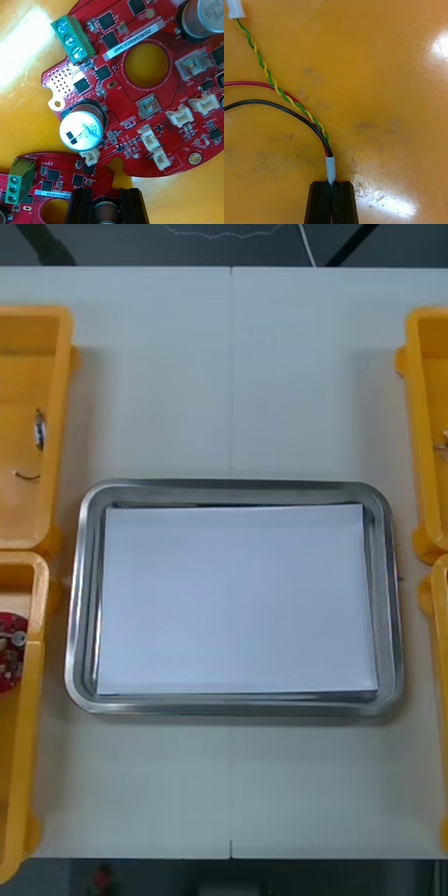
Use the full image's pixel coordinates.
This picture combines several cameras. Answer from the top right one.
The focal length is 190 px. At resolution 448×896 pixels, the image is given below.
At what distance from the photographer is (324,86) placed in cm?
8.5

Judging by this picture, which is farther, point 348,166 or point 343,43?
point 348,166

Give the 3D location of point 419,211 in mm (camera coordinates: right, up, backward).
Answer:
(49, -59, -114)

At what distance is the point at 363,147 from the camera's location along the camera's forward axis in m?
0.097

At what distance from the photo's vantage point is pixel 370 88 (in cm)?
8.6

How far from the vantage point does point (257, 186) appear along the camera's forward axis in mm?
106

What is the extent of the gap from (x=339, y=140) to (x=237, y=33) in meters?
0.068

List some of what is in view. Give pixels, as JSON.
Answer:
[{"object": "cable", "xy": [331, 167]}]

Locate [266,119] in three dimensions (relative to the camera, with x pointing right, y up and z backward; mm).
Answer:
(-34, -4, -91)

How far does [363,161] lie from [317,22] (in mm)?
73

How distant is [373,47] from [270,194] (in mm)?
97

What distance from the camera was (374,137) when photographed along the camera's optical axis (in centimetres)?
9.5

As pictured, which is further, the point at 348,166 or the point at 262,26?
the point at 348,166

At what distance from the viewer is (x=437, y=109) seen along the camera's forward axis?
9.0 centimetres

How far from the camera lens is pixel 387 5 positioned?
7.3cm

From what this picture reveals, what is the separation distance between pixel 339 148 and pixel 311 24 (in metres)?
0.061

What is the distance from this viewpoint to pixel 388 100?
0.088 metres
